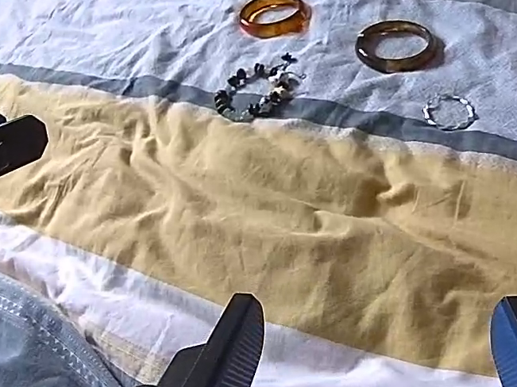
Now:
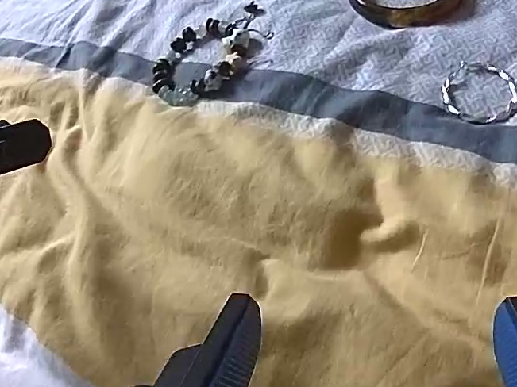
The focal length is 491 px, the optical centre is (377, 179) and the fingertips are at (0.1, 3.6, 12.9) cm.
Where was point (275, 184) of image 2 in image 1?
[319, 166]
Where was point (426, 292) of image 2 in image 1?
[421, 224]
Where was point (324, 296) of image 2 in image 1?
[358, 226]
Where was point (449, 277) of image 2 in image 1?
[434, 215]
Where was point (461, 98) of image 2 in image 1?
[436, 115]
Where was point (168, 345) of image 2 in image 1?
[255, 262]
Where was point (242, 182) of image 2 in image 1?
[297, 165]
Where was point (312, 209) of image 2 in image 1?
[345, 180]
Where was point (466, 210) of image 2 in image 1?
[443, 176]
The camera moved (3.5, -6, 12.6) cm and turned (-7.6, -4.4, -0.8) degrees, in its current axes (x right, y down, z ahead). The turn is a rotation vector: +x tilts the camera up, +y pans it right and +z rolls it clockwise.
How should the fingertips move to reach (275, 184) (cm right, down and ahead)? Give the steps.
In image 1: (319, 166)
Lens distortion: small
Without the rotation = (319, 166) rotated by (7.6, 4.4, 0.8) degrees = (357, 100)
Parallax in y = 100 − 184 = -84 px
Pixels from centre = 100 − 179 = -79 px
Depth = (focal length × move down − pixels from centre × move ahead) ÷ parallax = (491 × (-6) − (-79) × 12.6) ÷ (-84) = (-2946 − (-995.4)) ÷ (-84) = -1950.6 ÷ (-84) = 23.2 cm
Right of the camera = (x − centre x) × depth ÷ focal length = (275 − 377) × 23.2 ÷ 491 = -4.8 cm
Down from the camera = (y − centre y) × depth ÷ focal length = (184 − 179) × 23.2 ÷ 491 = 0.2 cm
From the fingertips = (right, down, depth) − fingertips = (-4.8, 0.2, 23.2) − (0.1, 3.6, 12.9) = (-4.9, -3.4, 10.3) cm
If I closed now, would that point be between the fingertips? no
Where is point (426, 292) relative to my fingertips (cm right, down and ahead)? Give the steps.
In image 1: (421, 224)
Lens distortion: small
Without the rotation = (421, 224) rotated by (7.6, 4.4, 0.8) degrees = (459, 160)
Parallax in y = 160 − 292 = -132 px
Pixels from centre = 160 − 179 = -19 px
Depth = (focal length × move down − pixels from centre × move ahead) ÷ parallax = (491 × (-6) − (-19) × 12.6) ÷ (-132) = (-2946 − (-239.4)) ÷ (-132) = -2706.6 ÷ (-132) = 20.5 cm
Right of the camera = (x − centre x) × depth ÷ focal length = (426 − 377) × 20.5 ÷ 491 = 2.0 cm
Down from the camera = (y − centre y) × depth ÷ focal length = (292 − 179) × 20.5 ÷ 491 = 4.7 cm
From the fingertips = (right, down, depth) − fingertips = (2.0, 4.7, 20.5) − (0.1, 3.6, 12.9) = (1.9, 1.1, 7.6) cm
If I closed now, would that point be between the fingertips? no
